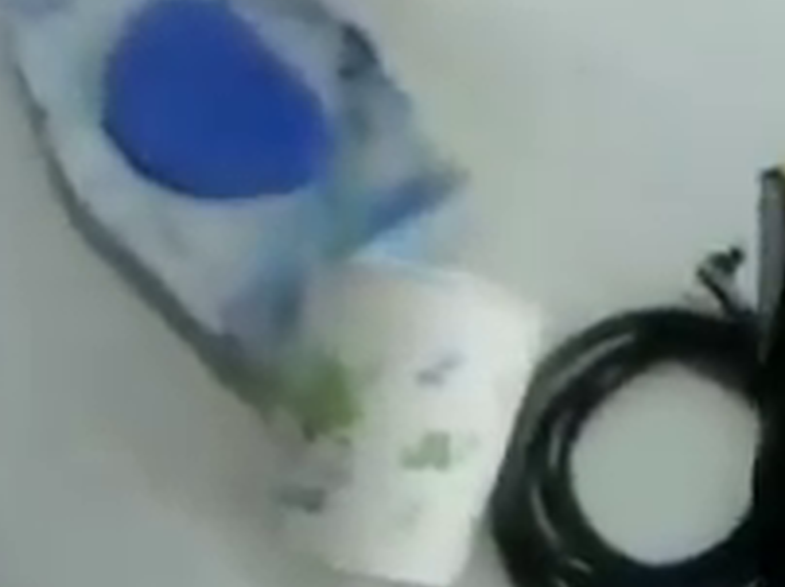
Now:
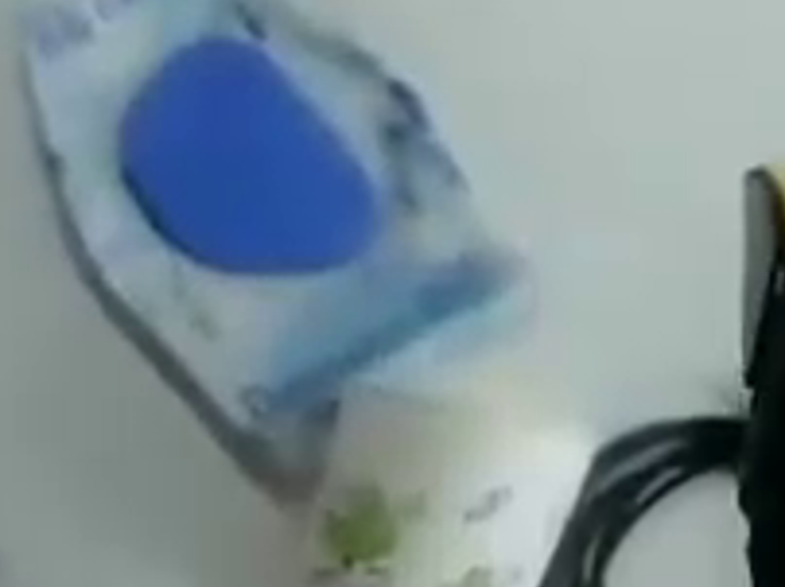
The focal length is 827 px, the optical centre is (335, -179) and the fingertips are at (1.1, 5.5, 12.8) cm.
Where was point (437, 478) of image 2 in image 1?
[391, 346]
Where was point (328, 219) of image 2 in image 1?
[287, 147]
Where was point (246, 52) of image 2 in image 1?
[210, 7]
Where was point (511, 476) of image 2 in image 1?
[459, 343]
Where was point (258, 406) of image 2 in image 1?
[227, 313]
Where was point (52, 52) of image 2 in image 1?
[34, 17]
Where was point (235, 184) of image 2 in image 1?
[202, 121]
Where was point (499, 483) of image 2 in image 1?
[449, 349]
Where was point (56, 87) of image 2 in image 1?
[38, 47]
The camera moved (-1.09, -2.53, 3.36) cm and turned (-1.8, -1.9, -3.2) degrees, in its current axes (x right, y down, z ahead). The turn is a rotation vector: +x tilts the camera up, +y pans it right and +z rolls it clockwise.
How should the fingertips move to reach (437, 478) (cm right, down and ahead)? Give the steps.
Same point in image 1: (391, 346)
Lens distortion: too large to triangulate
Estimated depth ≈ 14.0 cm
Right of the camera ≈ 2.3 cm
Down from the camera ≈ 14.6 cm
Offset = (right, down, depth) − fingertips = (2.3, 14.6, 14.0) − (1.1, 5.5, 12.8) = (1.2, 9.1, 1.2) cm
Is that point where the fingertips would close? no
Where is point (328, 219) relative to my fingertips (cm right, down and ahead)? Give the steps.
Same point in image 1: (287, 147)
Lens distortion: too large to triangulate
Estimated depth ≈ 25.3 cm
Right of the camera ≈ -0.2 cm
Down from the camera ≈ 13.3 cm
Offset = (right, down, depth) − fingertips = (-0.2, 13.3, 25.3) − (1.1, 5.5, 12.8) = (-1.3, 7.8, 12.5) cm
Is that point where the fingertips would close? no
